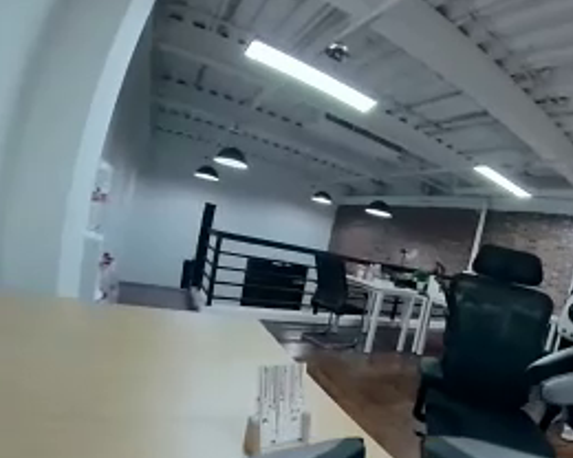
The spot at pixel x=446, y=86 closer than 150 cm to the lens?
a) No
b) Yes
a)
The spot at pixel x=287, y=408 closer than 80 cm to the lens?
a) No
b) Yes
b)
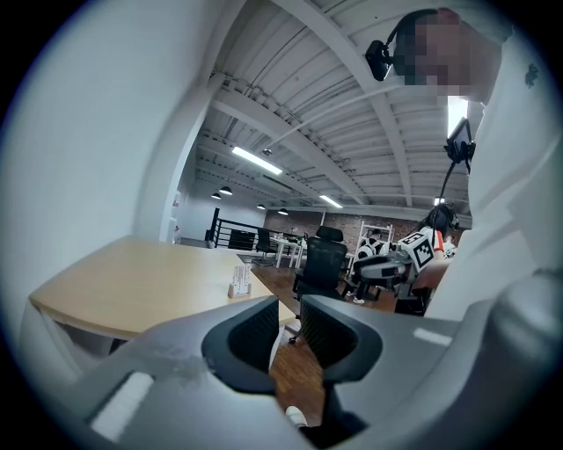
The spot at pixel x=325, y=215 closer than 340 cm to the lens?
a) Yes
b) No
b)
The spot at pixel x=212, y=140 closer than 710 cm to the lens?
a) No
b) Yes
b)
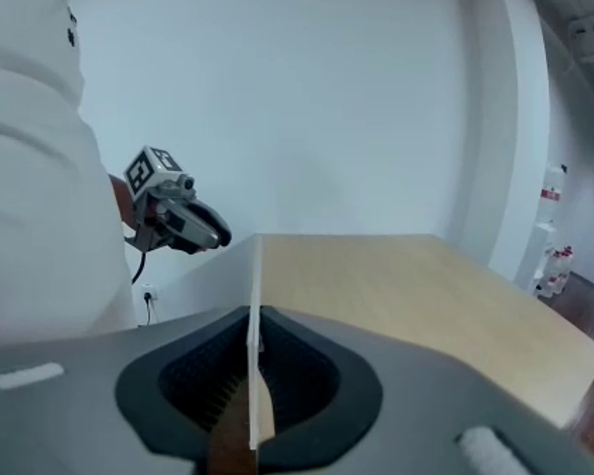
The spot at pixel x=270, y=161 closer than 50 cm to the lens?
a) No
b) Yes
a)
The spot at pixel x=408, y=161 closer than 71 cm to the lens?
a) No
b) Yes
a)
